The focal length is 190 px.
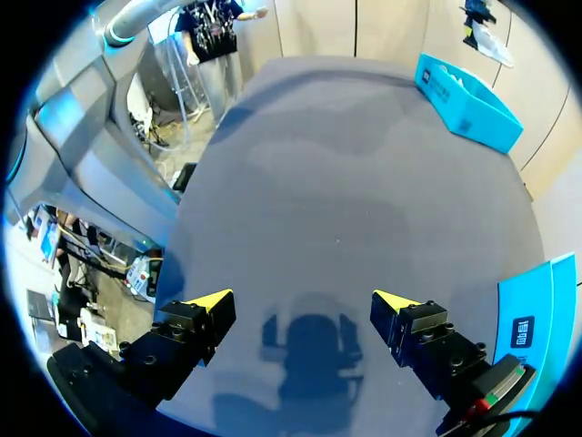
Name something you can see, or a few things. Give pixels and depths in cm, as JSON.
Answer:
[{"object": "table", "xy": [346, 164], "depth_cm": 33.7}]

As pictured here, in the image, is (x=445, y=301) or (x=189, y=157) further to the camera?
(x=189, y=157)

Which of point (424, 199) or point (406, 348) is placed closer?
point (406, 348)

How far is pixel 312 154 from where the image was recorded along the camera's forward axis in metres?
0.353

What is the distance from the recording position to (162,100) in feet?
5.666

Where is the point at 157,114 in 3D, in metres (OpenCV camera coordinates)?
(-2.201, -1.659, 1.898)

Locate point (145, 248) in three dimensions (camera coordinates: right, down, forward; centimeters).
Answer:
(-66.7, 10.1, 59.8)

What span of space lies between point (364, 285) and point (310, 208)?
0.143 meters

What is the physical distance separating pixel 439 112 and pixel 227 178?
626 millimetres

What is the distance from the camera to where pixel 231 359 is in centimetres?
21.4

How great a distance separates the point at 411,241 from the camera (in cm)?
26.6

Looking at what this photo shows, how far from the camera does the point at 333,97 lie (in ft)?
1.463

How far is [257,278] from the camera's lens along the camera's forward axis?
10.41 inches

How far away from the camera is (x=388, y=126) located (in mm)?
381

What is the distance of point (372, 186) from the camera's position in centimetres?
31.3

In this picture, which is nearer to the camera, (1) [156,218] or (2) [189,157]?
(1) [156,218]

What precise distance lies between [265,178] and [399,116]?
0.386 m

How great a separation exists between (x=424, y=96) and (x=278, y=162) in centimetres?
57.8
